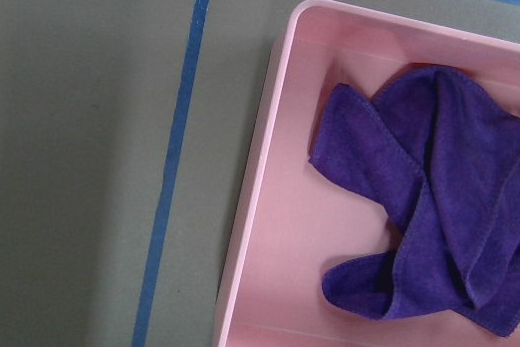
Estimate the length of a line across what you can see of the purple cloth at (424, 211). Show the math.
Physical span ≈ 18.4 cm
Edge pixels: (424, 69), (424, 314)
Apparent span = 314 − 69 = 245 px
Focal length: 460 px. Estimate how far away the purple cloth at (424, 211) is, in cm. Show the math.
Depth = focal length × physical span / apparent span = 460 × 18.4 / 245 = 34.5 cm
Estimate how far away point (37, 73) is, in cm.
33.5
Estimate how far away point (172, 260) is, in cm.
35.0
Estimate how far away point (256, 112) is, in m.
0.346
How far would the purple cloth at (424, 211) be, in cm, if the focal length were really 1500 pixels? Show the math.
Depth = focal length × physical span / apparent span = 1500 × 18.4 / 245 = 112.7 cm
